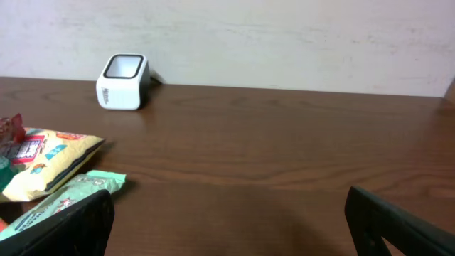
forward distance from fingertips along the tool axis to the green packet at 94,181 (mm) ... 142
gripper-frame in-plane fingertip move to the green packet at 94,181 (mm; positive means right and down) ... [-152, 96]
